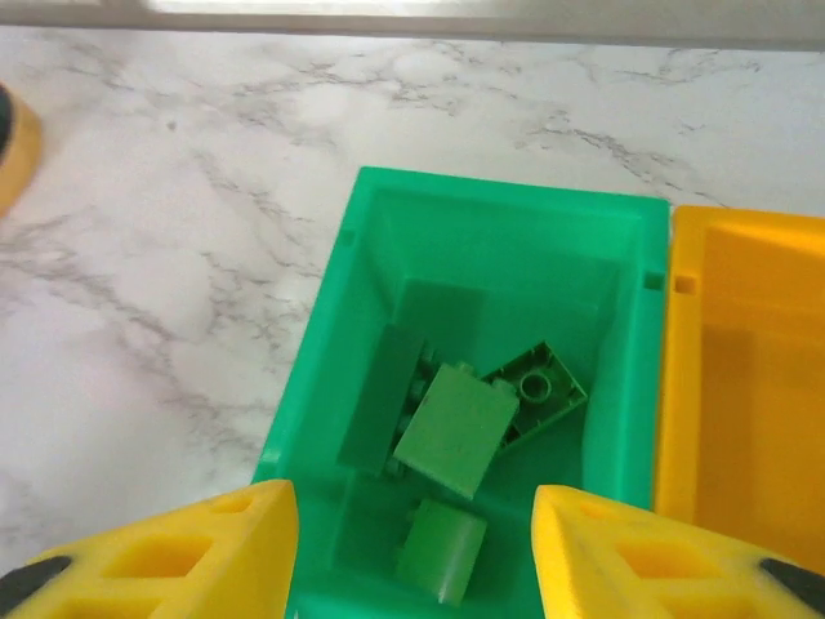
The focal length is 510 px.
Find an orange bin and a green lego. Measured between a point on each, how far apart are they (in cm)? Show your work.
Orange bin: at (740, 470), depth ≈ 21.1 cm
Green lego: at (440, 553), depth ≈ 19.0 cm
Difference in the image plane ≈ 12.9 cm
Depth difference = 21.1 − 19.0 = 2.1 cm
Total distance = √(difference in the image plane² + depth difference²) = √(12.9² + 2.1²) = 13.1 cm
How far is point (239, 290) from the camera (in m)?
0.284
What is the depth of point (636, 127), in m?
0.293
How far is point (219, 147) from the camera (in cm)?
32.9
